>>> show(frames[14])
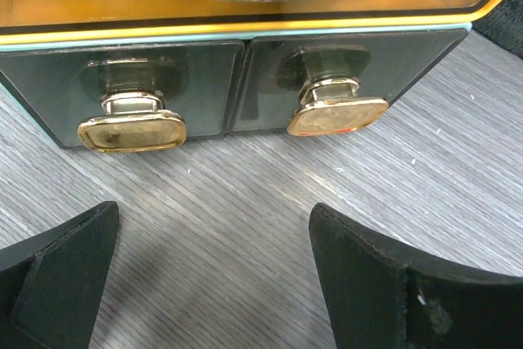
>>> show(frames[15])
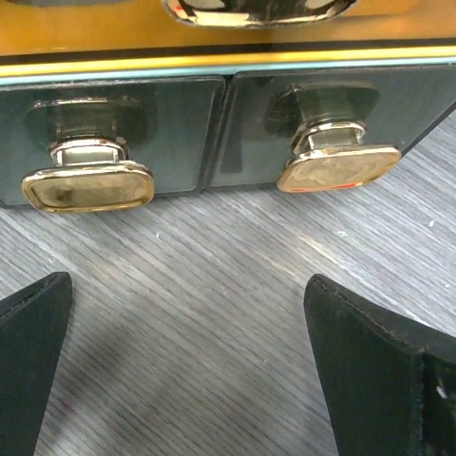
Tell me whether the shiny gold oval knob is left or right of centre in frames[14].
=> left
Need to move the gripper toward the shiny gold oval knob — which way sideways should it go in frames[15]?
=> left
